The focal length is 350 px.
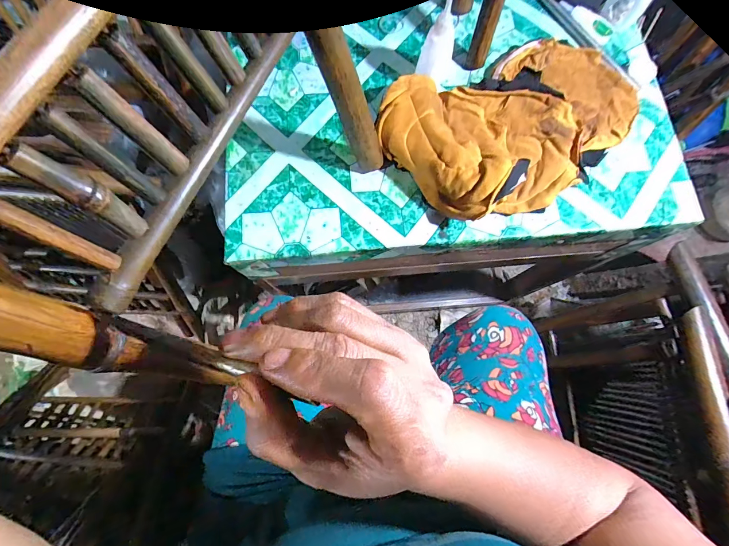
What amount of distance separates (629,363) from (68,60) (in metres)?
0.736

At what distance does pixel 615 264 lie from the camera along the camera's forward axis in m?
0.806

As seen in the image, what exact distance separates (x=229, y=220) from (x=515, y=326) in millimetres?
393

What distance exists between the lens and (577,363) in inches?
27.06

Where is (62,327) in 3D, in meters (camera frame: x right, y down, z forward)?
(-0.144, 0.026, 0.168)

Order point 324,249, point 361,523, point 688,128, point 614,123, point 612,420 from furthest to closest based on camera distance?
point 688,128, point 612,420, point 614,123, point 324,249, point 361,523

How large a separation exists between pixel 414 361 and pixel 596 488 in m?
0.208

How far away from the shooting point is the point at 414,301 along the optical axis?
0.922m

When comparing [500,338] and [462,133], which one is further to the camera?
[500,338]

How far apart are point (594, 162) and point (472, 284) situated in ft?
1.740

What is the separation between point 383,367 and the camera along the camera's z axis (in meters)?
0.122

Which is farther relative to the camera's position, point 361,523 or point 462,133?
point 462,133

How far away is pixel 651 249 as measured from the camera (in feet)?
2.447

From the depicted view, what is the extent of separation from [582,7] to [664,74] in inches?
14.76

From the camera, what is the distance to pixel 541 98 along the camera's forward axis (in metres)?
0.405

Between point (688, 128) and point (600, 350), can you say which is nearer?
point (600, 350)

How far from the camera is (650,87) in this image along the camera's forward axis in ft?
1.484

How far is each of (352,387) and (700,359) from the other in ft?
1.860

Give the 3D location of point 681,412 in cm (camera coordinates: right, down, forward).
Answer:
(41.6, 18.3, 46.1)

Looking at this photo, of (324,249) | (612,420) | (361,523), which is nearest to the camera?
(361,523)

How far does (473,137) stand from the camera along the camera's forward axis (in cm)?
39.3

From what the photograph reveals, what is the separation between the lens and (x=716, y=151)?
0.763 m

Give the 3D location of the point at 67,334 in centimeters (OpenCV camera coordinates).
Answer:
(-14.4, 3.0, 17.0)
